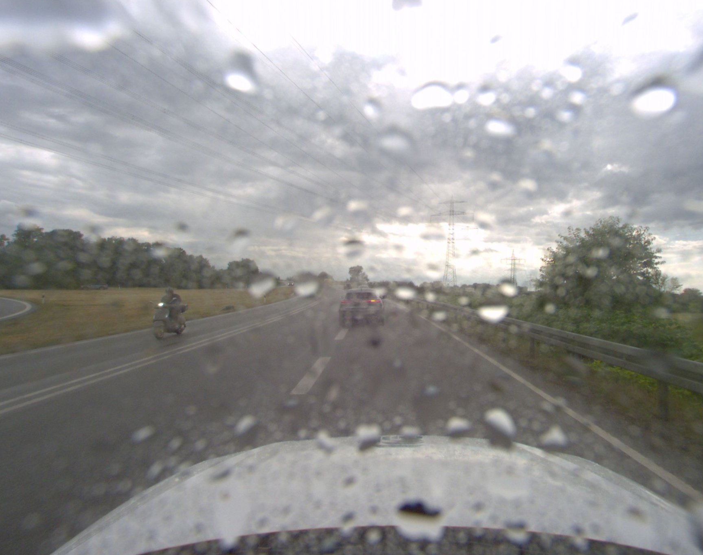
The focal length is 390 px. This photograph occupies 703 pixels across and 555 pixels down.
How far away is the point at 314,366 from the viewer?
7960 millimetres

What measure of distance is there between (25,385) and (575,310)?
49.0 ft

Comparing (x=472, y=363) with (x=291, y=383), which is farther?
(x=472, y=363)

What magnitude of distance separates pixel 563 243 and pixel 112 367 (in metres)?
15.8

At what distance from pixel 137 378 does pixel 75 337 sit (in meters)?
9.57

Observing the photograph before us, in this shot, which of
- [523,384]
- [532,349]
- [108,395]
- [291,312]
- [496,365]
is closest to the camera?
[523,384]

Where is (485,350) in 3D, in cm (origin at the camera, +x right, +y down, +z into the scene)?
(321, 171, 909)

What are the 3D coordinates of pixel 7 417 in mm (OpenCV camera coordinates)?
(-4287, 1746, 5341)

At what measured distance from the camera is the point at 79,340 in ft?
44.5

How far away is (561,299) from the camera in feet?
51.8

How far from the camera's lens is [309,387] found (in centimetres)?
630

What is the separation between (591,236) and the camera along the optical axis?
15624mm

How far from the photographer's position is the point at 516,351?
884 centimetres

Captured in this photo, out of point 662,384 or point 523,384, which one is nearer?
point 662,384

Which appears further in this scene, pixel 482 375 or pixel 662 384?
pixel 482 375

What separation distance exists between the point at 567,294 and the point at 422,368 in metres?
11.2

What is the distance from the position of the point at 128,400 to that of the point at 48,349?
762 cm

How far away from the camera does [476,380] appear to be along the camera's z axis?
624 centimetres

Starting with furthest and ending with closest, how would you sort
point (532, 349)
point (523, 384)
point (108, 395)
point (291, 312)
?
1. point (291, 312)
2. point (532, 349)
3. point (108, 395)
4. point (523, 384)

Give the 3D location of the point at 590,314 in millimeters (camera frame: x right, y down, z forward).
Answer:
(7343, 1116, 11412)

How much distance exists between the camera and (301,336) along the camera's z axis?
13121 millimetres

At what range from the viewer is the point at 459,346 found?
32.1 feet

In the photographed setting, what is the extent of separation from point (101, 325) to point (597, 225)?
2353 cm
